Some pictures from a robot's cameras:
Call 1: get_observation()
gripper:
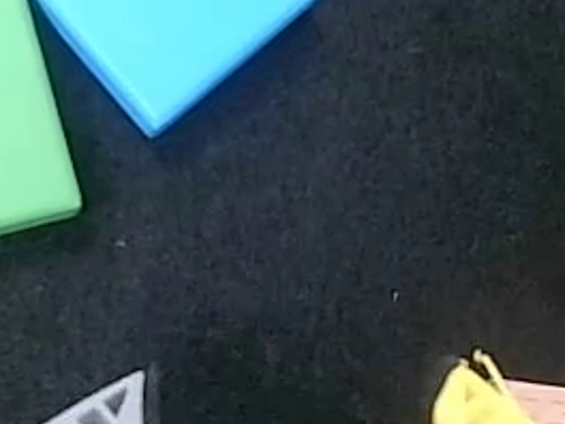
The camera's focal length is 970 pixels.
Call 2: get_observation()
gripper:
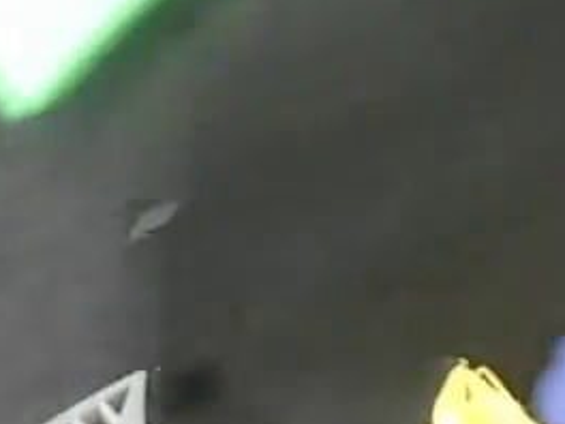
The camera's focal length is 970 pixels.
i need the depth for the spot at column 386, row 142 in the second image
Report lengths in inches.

Approx. 4.8 in.

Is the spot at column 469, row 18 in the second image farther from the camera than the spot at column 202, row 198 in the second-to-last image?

No.

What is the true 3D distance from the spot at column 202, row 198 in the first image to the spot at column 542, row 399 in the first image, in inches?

Approx. 2.4 in.

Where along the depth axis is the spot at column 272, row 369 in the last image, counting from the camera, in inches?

Approx. 5.0 in.

